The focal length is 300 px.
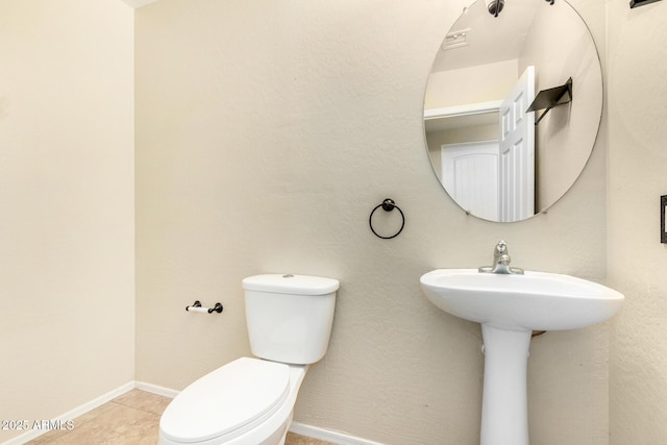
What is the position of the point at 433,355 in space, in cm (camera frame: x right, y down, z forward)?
(41, 55, 123)

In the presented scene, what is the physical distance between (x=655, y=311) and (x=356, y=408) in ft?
3.65

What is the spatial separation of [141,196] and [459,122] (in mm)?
1794

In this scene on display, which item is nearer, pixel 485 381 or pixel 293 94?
pixel 485 381

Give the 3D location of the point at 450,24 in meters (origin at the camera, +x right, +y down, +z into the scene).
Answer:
(0.48, -0.81, 1.21)

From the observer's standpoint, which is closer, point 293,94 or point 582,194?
point 582,194

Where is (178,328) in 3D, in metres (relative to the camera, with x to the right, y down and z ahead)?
(-0.89, 0.61, 1.71)

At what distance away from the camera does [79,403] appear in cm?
154

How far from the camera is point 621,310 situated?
99 cm

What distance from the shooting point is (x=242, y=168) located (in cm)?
155

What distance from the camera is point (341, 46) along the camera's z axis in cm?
137

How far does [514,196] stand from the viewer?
114cm

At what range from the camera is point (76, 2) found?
5.06 ft

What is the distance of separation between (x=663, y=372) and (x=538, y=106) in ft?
2.97

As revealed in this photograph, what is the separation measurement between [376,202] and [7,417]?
1875 millimetres

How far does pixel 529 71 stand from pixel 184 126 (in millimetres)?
1684

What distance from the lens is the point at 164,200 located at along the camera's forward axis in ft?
5.70

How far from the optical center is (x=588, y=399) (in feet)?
3.53

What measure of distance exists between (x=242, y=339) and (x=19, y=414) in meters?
1.00

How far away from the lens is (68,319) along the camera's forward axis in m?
1.52

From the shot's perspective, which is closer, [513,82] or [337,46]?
[513,82]
